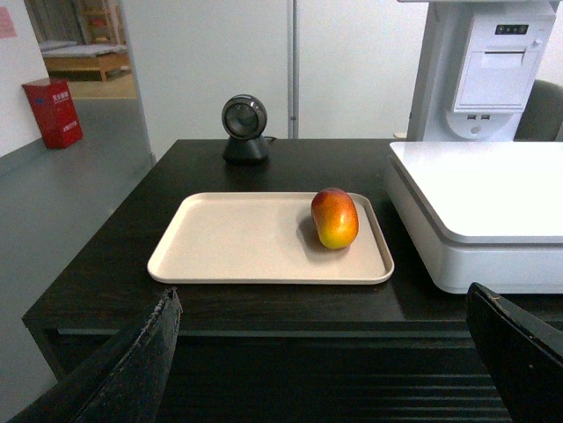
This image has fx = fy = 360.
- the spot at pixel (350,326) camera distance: 37.5 centimetres
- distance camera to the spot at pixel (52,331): 39.5 centimetres
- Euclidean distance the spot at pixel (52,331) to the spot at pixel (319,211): 34.4 centimetres
